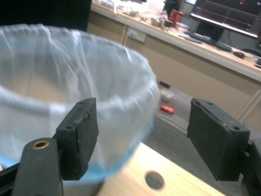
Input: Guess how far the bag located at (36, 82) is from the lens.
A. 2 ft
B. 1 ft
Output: B. 1 ft
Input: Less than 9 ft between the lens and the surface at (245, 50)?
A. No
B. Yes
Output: B. Yes
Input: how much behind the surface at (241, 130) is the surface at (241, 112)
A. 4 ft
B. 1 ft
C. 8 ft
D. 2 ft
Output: A. 4 ft
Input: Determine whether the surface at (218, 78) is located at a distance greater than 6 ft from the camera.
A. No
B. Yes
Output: A. No
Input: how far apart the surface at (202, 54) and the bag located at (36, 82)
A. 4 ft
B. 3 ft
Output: A. 4 ft
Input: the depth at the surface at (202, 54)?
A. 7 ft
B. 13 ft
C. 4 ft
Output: C. 4 ft
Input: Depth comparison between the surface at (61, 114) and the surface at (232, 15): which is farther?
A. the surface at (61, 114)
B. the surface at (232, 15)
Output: B. the surface at (232, 15)
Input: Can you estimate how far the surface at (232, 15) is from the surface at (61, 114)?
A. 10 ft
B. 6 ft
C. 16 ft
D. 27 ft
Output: B. 6 ft
